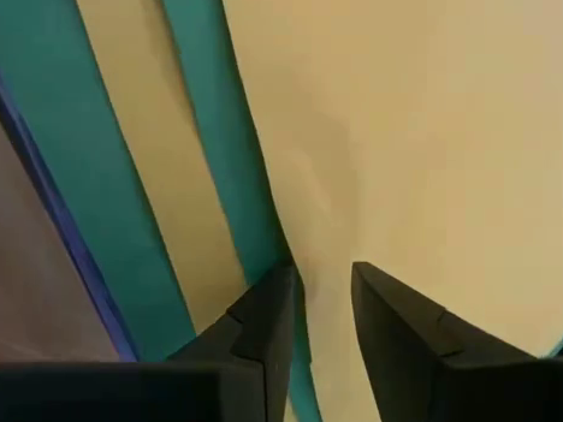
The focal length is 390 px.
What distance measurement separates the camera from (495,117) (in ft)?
0.531

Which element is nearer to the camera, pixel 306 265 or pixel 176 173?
pixel 176 173

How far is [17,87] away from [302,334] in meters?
0.095

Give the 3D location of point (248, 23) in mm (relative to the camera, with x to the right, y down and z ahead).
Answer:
(-8, -47, 98)

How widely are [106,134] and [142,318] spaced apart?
44mm

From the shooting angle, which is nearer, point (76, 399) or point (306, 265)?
point (76, 399)

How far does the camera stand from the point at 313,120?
0.112m

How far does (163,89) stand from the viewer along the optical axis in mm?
89

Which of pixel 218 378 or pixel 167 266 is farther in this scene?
pixel 167 266

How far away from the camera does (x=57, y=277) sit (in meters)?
0.086

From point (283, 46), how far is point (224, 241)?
0.054 metres

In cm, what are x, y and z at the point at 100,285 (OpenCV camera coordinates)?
(-4.1, 1.7, 9.0)

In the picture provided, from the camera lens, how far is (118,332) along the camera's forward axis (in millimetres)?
94

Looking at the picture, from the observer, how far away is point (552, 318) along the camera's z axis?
220 mm

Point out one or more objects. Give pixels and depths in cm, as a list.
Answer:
- top yellow sheet (316, 225): 11.7 cm

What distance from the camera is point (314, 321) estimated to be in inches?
4.79

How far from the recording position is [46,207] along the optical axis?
8.3 cm

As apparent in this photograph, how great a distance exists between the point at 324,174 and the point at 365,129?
2.2cm
